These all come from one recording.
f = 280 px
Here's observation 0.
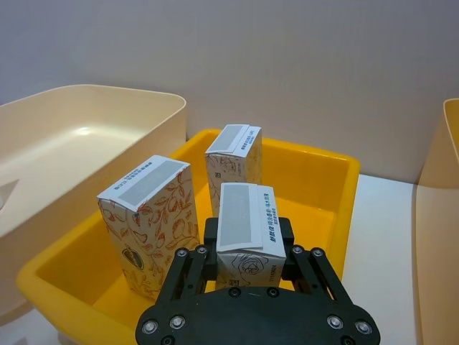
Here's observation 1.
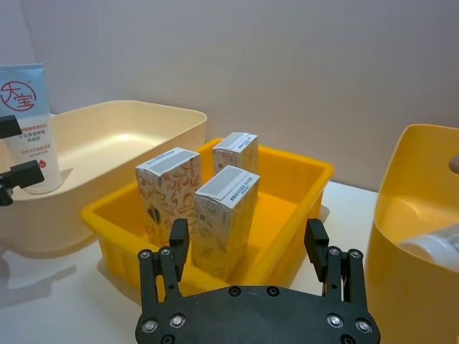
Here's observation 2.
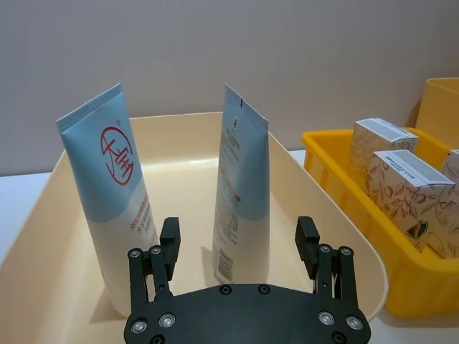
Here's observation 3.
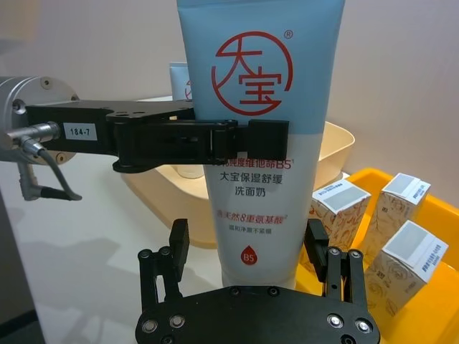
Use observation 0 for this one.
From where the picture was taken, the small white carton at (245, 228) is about 15.2 centimeters away.
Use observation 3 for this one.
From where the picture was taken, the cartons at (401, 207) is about 28.6 centimeters away.
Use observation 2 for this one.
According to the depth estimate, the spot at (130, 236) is 18.3 centimeters from the camera.
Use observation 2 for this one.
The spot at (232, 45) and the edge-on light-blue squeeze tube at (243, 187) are 29.3 centimeters apart.
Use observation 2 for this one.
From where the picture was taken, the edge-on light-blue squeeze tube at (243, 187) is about 16.6 centimeters away.
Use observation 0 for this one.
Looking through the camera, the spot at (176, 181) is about 20.0 centimeters away.
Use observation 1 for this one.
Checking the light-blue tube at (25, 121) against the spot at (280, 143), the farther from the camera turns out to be the spot at (280, 143).
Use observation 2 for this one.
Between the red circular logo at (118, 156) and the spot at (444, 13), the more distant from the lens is the spot at (444, 13).
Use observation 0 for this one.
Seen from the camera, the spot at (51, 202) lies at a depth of 21.2 centimeters.
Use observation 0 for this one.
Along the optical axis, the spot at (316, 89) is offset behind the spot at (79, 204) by 11.9 centimeters.
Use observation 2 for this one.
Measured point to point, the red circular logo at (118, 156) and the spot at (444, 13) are 53.3 centimeters apart.
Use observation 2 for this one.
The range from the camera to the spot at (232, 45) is 39.2 centimeters.
